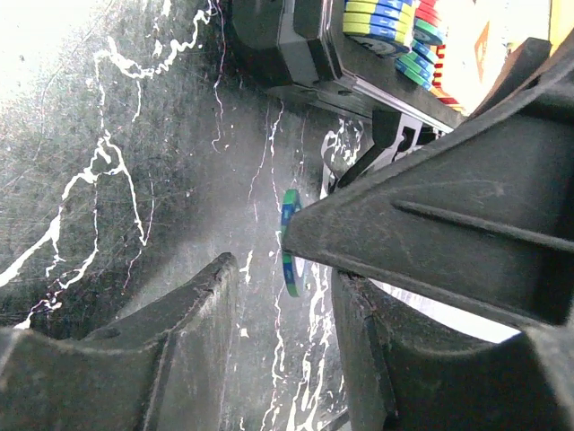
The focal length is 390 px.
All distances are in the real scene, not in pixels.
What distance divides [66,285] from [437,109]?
0.753 ft

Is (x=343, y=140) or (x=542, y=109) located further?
(x=343, y=140)

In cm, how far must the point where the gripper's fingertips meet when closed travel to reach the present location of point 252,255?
4.9

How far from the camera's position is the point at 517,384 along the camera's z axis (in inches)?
1.31

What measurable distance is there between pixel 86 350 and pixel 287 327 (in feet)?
0.651

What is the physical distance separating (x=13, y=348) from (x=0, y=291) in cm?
9.1

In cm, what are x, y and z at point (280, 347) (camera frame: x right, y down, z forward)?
(-0.4, 7.8, 22.8)

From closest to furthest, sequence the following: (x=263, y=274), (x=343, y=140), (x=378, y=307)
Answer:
(x=378, y=307), (x=263, y=274), (x=343, y=140)

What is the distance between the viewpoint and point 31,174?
0.108m

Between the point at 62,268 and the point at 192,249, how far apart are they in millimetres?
53

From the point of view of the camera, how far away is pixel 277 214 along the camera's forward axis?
0.683 ft

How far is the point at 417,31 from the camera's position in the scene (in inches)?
7.32

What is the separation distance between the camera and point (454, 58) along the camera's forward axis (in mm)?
230

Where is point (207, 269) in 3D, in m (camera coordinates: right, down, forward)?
(-0.025, 0.017, 0.123)

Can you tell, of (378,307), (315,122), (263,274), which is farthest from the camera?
(315,122)

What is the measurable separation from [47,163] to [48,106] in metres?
0.016

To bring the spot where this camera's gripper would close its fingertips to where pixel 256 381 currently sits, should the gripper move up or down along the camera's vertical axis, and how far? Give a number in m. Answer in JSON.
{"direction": "down", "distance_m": 0.072}

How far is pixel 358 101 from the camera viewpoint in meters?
0.177

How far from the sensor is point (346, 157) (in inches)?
10.55

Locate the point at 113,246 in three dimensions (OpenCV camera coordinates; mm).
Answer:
(-59, 11, 132)

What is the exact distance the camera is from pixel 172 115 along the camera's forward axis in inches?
5.69

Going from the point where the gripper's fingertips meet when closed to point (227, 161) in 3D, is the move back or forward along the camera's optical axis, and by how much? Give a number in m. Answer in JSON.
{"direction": "forward", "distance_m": 0.023}

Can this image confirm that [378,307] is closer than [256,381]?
Yes

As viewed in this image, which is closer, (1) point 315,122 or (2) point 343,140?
(1) point 315,122

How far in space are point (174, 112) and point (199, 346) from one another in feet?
0.308

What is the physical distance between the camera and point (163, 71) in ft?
0.456

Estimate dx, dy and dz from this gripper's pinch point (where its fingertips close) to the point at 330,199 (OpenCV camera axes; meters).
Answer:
(0.015, -0.024, -0.031)
